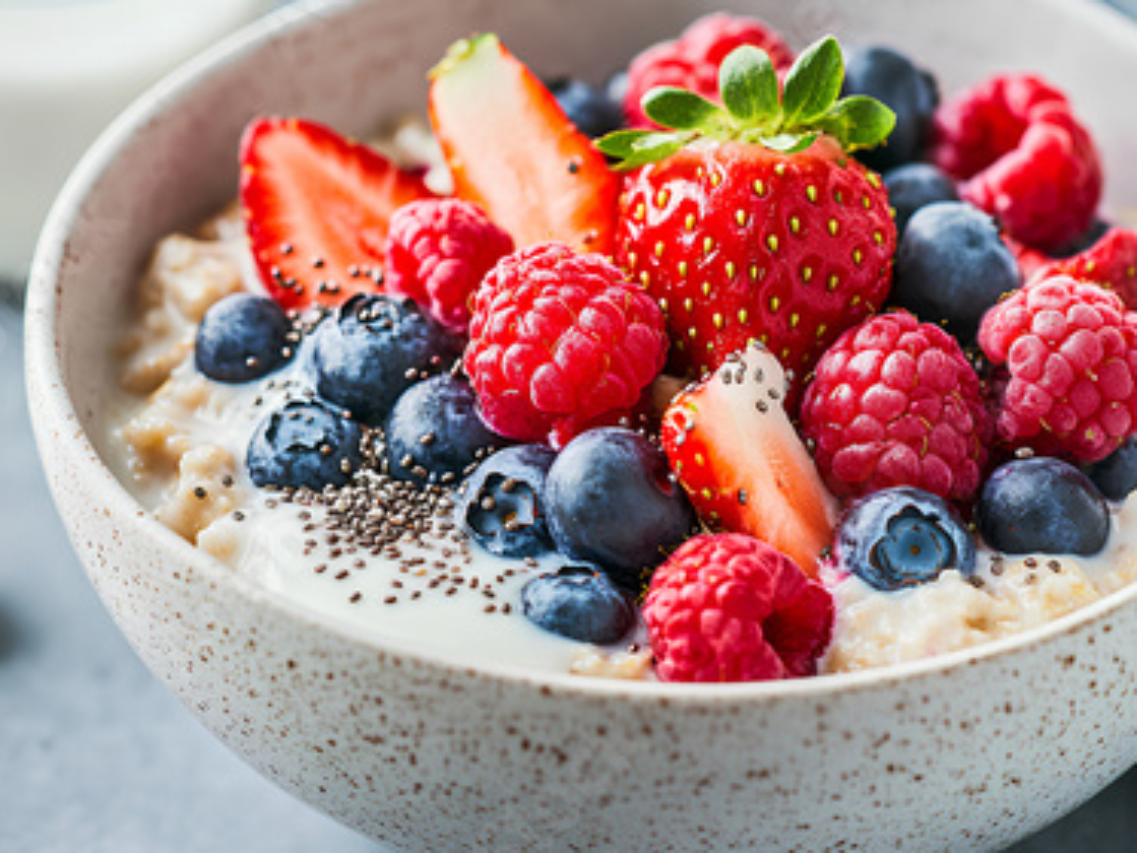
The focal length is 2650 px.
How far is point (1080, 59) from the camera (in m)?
0.357
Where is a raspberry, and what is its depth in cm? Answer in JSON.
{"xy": [559, 342], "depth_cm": 28.9}
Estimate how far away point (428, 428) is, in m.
0.297
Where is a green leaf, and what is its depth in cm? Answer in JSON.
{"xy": [641, 147], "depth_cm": 30.5}
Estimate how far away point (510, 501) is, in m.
0.290
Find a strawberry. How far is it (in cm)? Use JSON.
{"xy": [757, 211], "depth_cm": 29.4}
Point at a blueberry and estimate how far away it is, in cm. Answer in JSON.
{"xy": [617, 504], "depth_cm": 28.1}
